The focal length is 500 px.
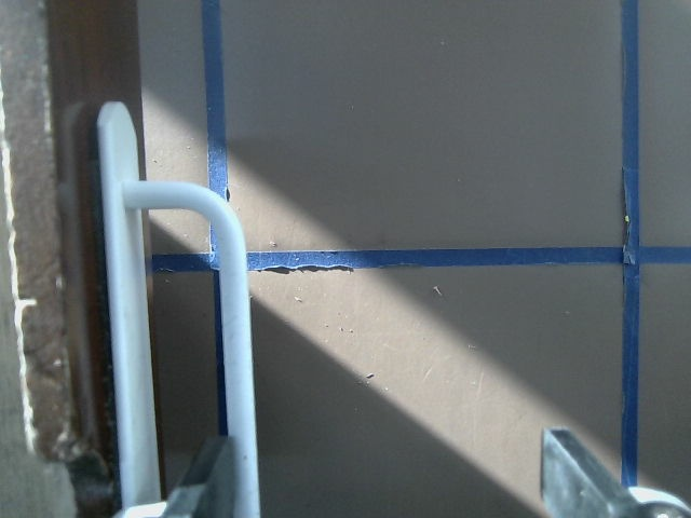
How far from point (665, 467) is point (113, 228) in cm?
33.1

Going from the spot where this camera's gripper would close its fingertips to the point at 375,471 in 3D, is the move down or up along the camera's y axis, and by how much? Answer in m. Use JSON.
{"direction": "down", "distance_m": 0.063}

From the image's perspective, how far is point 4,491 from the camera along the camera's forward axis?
131 millimetres

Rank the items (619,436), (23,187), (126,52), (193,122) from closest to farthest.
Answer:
(23,187) < (126,52) < (193,122) < (619,436)

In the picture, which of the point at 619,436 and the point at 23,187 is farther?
the point at 619,436

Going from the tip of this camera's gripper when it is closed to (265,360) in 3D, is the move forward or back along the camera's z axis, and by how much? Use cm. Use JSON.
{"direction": "forward", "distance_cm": 12.2}

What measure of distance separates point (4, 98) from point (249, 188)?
181 millimetres

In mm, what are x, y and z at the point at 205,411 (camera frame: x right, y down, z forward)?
(-79, 85, 282)

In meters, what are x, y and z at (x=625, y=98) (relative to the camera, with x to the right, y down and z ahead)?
(0.160, -0.093, 0.286)

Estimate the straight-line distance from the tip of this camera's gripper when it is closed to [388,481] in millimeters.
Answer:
147

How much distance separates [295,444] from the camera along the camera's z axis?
28.6cm

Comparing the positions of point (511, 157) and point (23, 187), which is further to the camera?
point (511, 157)

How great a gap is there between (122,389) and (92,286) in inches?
1.07

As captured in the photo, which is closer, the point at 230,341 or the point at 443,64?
the point at 230,341

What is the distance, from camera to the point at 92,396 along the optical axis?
0.363 ft

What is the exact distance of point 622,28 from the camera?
0.932 ft

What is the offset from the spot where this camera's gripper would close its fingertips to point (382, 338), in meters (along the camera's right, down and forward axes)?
(0.008, -0.014, 0.125)

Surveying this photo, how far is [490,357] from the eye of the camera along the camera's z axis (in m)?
0.29

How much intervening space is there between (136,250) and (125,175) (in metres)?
0.02

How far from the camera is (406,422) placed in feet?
0.94

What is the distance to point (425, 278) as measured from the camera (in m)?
0.28

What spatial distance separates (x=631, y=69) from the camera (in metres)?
0.28

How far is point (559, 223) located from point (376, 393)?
0.470ft

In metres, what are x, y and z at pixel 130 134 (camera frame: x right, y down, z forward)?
(-0.058, -0.034, 0.135)

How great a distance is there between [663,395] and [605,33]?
21.3 cm

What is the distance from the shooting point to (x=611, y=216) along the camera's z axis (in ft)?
0.95

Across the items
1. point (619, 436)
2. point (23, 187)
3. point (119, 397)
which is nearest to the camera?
point (23, 187)
